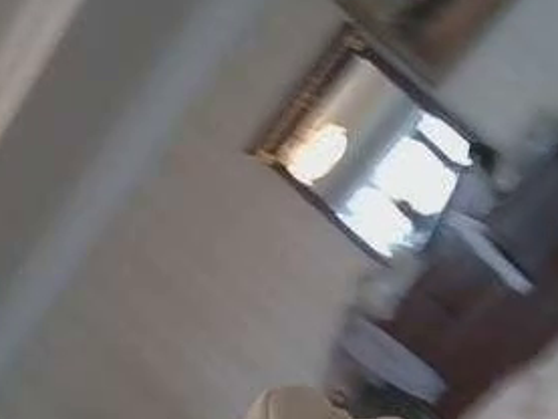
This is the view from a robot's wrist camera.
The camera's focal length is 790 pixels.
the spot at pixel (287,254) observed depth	3.9m
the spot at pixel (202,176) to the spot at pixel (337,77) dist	0.8m
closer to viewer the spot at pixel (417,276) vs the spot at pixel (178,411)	the spot at pixel (417,276)
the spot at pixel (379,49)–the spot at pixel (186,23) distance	0.9m
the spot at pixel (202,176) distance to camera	4.0m
